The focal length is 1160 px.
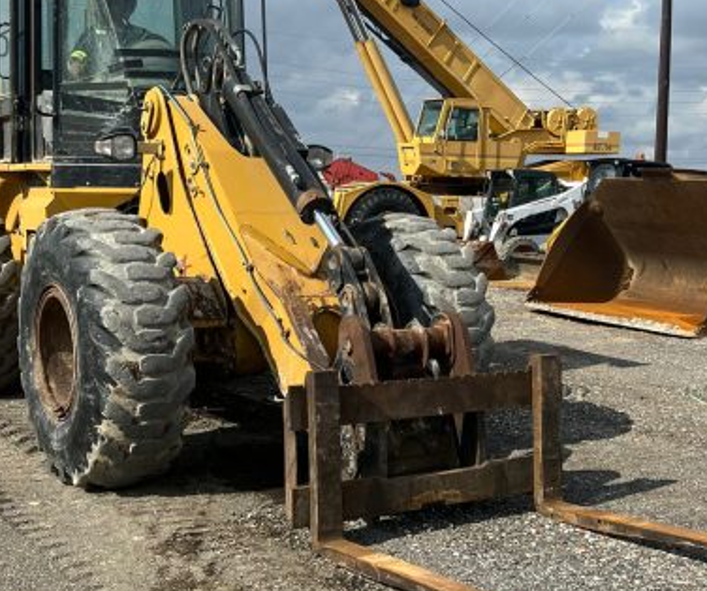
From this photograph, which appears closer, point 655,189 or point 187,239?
point 187,239

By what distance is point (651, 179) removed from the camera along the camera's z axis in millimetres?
11531

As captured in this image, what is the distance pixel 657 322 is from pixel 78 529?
7395mm

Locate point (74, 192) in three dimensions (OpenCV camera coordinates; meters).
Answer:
(-1.68, -0.61, 7.05)

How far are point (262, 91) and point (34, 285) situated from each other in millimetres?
1559

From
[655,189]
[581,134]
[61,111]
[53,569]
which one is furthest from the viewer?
[581,134]

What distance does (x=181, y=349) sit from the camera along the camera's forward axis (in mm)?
5194

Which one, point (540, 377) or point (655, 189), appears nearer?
point (540, 377)

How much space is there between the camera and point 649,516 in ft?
16.8

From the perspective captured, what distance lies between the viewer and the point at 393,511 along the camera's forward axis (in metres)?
4.72

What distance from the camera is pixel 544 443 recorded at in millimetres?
5030

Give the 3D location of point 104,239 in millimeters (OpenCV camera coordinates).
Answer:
(-1163, -258, 5469)

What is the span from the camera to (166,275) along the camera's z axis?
5354 mm

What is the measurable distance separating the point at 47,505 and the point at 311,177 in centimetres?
202

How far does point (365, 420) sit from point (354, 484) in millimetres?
264

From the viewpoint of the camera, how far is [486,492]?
4.95 metres

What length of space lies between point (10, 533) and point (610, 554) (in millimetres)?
2530

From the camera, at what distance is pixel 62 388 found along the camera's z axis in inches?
239

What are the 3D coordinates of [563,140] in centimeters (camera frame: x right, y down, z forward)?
(421, -310, 2350)

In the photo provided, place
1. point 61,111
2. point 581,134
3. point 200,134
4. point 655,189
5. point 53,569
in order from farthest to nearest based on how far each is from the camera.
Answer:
point 581,134 > point 655,189 > point 61,111 > point 200,134 > point 53,569

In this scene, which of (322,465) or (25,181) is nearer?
(322,465)

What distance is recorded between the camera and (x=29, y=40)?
24.4ft

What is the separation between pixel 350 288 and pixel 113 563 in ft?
5.19
